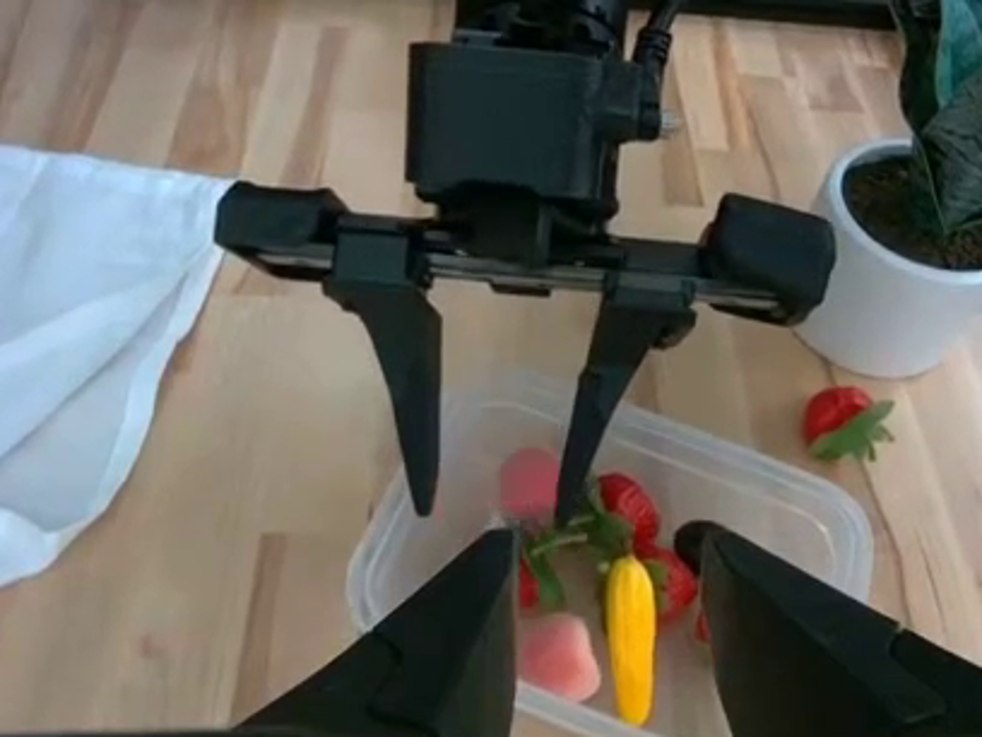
In the photo, the white pot at <886, 323> is found to the right of the gripper.
Moving straight along its axis, the tool tip reaches the level of the white pot at <886, 323> after 27.4 cm.
